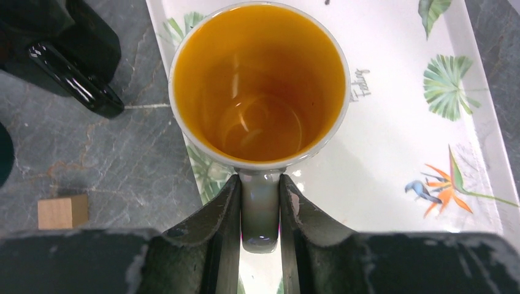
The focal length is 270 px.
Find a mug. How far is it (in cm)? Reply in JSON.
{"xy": [259, 79], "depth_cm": 17.4}
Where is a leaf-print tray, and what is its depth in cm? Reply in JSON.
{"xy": [408, 173], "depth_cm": 27.0}
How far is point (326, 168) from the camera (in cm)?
25.9
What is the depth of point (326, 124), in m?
0.135
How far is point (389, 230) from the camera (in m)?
0.266
